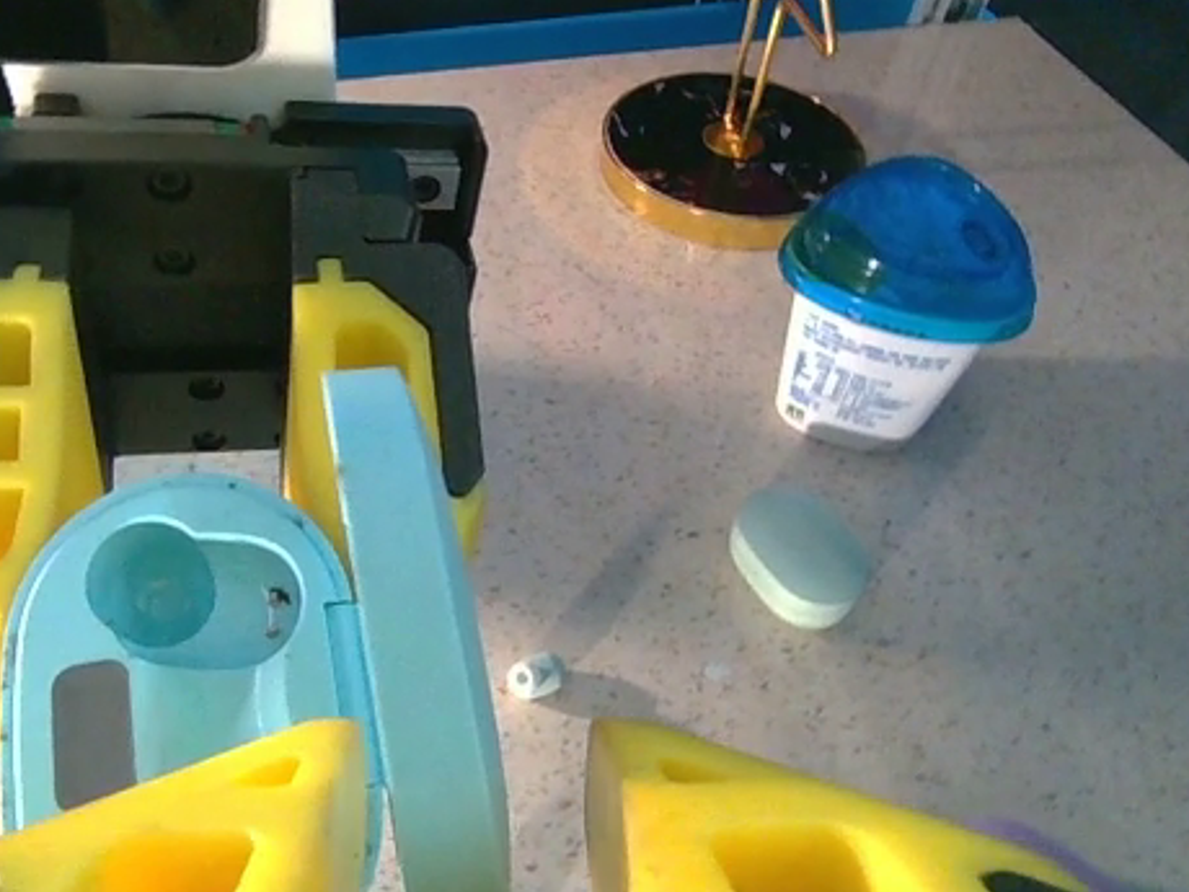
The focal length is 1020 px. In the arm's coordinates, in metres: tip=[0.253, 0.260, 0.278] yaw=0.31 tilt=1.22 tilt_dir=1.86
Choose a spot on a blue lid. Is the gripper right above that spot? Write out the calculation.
Blue lid: pixel (908, 249)
Going straight down, the gripper lands at: (476, 771)
Gap right in the image ≈ 0.184 m
Gap up in the image ≈ 0.280 m
Image right, in the arm's axes = (cos(yaw), sin(yaw)) = (cos(0.31), sin(0.31)) = (0.952, 0.305)
Image up, in the arm's axes = (-sin(yaw), cos(yaw)) = (-0.305, 0.952)
Move = gap right * image right + gap up * image up = 0.184 * (0.952, 0.305) + 0.280 * (-0.305, 0.952) = (0.090, 0.323) m
Target = tip + move = (0.253, 0.260) + (0.090, 0.323) = (0.343, 0.583) m
Length of the move = sqrt(0.090^2 + 0.323^2) = 0.335 m
Lined up (within 0.02 m)? 0.335 >= 0.02, so no
